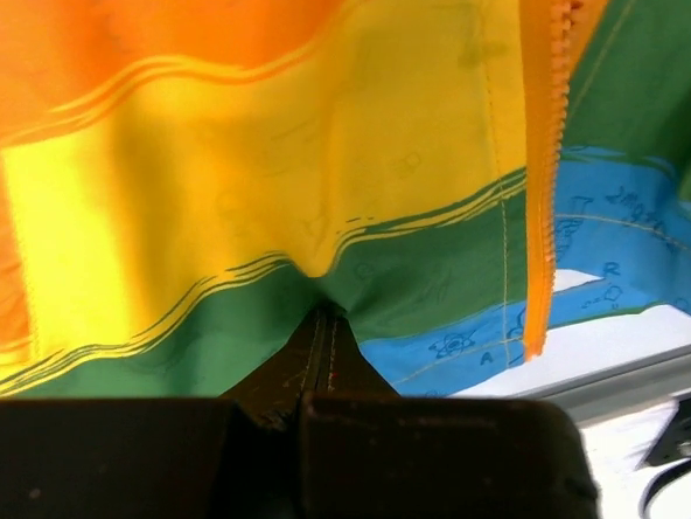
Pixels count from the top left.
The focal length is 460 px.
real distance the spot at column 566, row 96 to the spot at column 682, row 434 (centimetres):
26.2
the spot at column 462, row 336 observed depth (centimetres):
16.2
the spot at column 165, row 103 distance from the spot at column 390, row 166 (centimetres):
5.4
